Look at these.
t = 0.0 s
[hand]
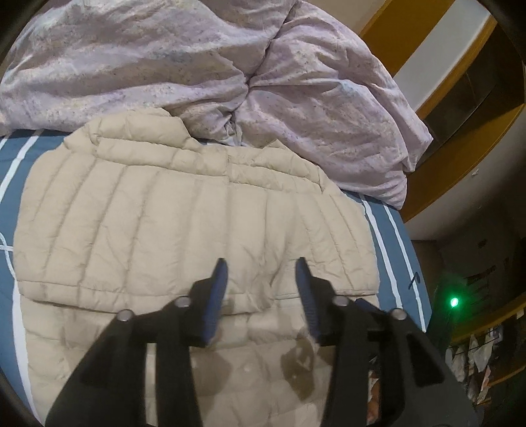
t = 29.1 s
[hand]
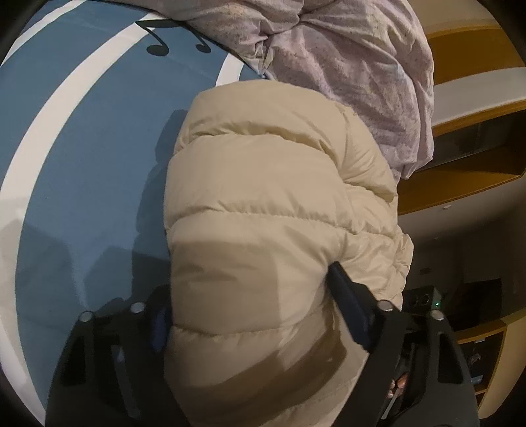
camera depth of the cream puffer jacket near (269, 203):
8.5 cm.
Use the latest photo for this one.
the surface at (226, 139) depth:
9.3 cm.
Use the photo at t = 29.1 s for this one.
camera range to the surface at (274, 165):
9.0 cm.
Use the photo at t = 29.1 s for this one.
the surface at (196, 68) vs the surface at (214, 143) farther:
The surface at (196, 68).
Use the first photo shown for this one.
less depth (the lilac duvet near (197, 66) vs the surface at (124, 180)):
The surface at (124, 180).
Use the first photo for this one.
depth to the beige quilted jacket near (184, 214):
23.3 cm.
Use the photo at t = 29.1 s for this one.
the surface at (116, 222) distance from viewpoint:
9.4 cm.
